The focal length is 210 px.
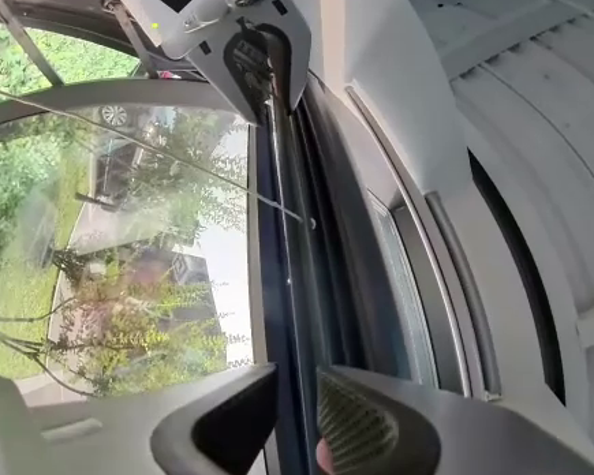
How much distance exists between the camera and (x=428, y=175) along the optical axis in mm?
652

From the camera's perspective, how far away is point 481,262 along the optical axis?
1.817 feet

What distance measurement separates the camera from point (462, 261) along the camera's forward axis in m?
0.579

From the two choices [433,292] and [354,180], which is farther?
[433,292]

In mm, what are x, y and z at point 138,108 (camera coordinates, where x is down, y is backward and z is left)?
(-245, -300, 285)

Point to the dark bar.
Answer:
(284,269)

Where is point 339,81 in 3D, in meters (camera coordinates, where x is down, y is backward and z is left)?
(-0.326, -0.383, -0.087)

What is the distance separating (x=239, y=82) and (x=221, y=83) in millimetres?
16

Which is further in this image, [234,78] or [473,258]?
[473,258]

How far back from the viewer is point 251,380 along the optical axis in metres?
0.080

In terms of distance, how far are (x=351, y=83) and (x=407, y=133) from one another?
0.216 meters

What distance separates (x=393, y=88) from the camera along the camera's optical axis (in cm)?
39.4

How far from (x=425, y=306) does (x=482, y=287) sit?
8.25 inches

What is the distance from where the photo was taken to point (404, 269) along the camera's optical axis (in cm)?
74.2

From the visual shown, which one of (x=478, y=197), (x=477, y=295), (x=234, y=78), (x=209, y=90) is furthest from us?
(x=478, y=197)

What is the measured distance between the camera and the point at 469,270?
22.08 inches

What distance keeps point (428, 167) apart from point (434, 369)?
689mm

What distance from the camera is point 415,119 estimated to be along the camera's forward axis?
46.4 cm
